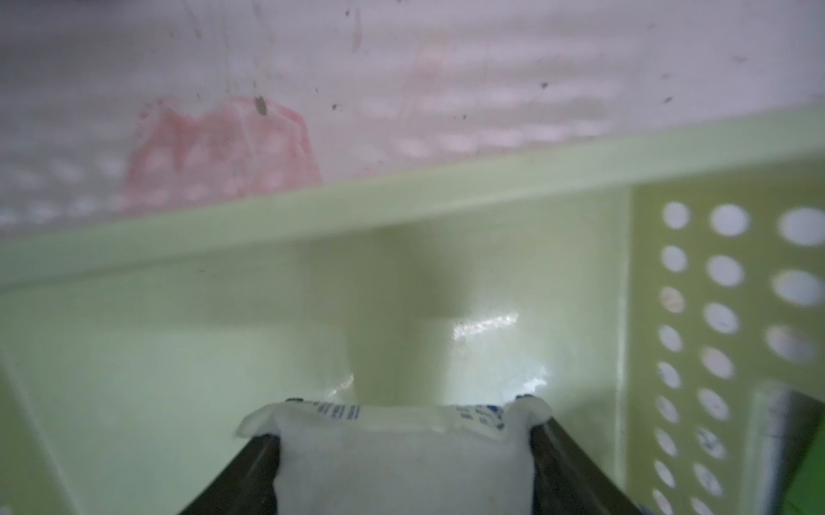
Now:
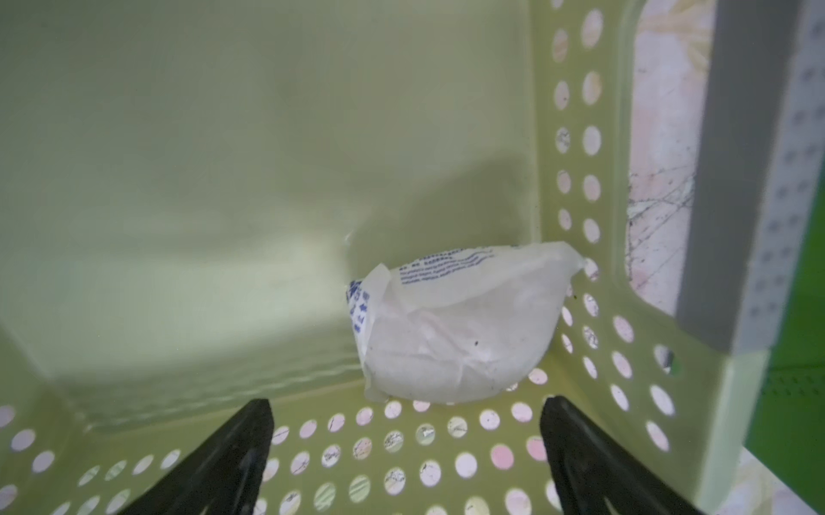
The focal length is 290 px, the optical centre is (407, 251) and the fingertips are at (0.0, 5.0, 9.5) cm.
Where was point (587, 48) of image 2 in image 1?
[710, 371]
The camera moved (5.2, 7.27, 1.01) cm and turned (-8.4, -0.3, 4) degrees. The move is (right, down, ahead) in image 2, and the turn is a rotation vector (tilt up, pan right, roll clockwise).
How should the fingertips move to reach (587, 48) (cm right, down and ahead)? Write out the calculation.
Match in image 1: (710, 371)
Lens distortion: small
Without the rotation = (710, 371) rotated by (8.4, 0.3, -4) degrees = (706, 304)
Disparity in y = 304 - 48 = 256 px
Pixels from centre = 304 - 251 = 53 px
Depth = (focal length · move down - pixels from centre · move ahead) / disparity = (290 · 7.27 - 53 · 1.01) / 256 = (2108.3 - 53.53) / 256 = 2054.77 / 256 = 8.0 cm
Right of the camera ≈ 5.0 cm
Down from the camera ≈ -5.3 cm
From the fingertips = (right, down, depth) - fingertips = (5.0, -5.3, 8.0) - (0.0, 5.0, 9.5) = (5.0, -10.3, -1.5) cm
If I closed now, would that point be between the fingertips? no
